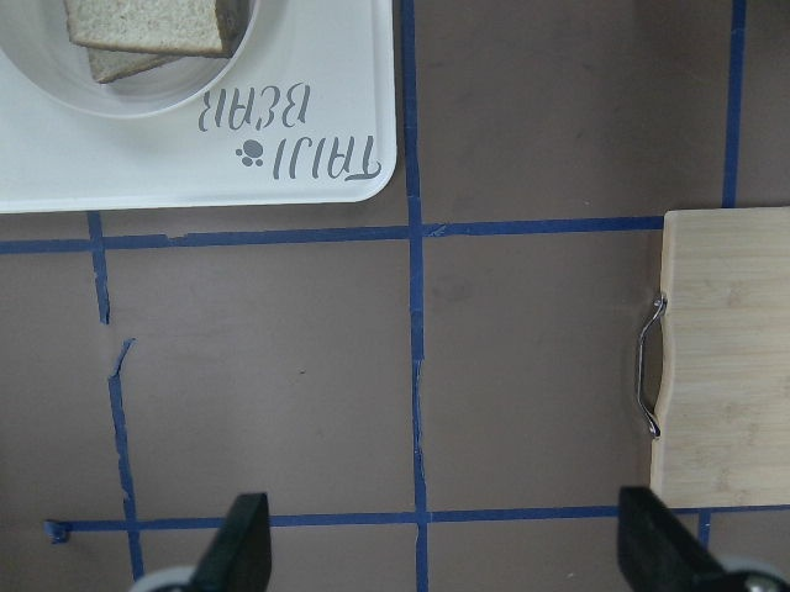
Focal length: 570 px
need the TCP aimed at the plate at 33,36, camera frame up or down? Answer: Shift up, then it points at the plate at 33,36.
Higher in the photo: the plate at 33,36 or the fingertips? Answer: The plate at 33,36 is higher in the photo.
